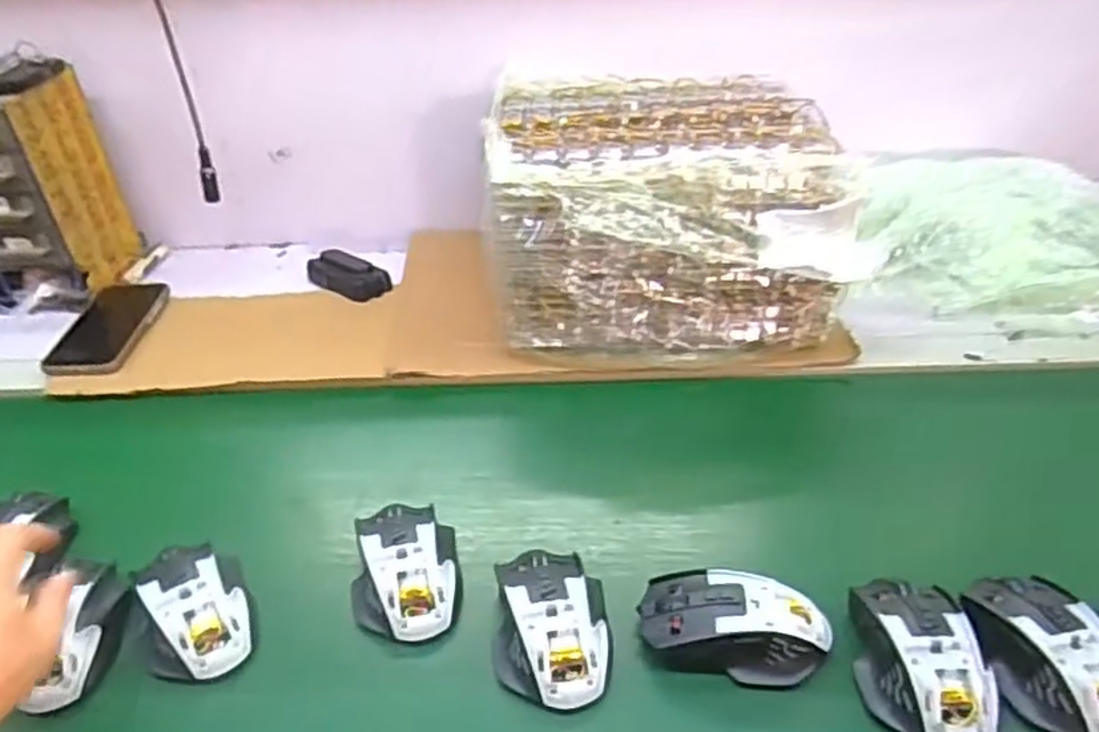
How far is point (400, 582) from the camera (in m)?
0.541
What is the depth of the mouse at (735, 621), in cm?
50.8
